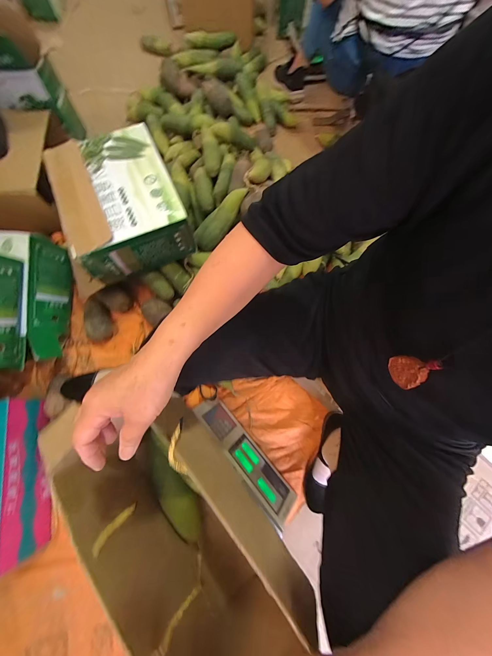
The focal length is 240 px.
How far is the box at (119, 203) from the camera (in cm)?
64.5
